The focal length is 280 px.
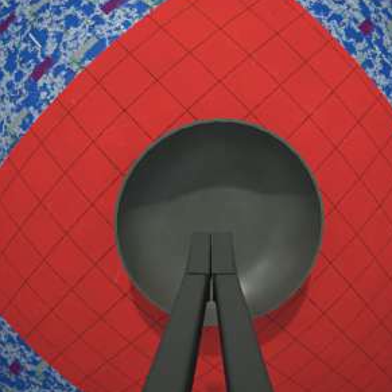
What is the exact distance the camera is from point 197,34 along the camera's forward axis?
0.841 ft

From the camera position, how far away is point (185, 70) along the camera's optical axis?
259 mm

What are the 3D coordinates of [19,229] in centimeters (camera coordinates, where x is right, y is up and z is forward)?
(-20.2, -4.1, 27.0)

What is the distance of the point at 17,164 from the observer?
26.5 cm

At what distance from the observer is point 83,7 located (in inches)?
35.12

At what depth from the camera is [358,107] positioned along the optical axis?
26.2cm

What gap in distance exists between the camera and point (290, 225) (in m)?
0.25

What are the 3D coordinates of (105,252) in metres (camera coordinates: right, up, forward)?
(-0.093, -0.059, 0.271)

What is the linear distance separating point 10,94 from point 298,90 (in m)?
1.14

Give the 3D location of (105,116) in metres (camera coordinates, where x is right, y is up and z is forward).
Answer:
(-0.093, 0.079, 0.262)

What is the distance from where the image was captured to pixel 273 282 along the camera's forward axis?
0.25 metres

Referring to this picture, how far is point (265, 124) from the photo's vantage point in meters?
0.26

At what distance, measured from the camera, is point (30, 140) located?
0.26m
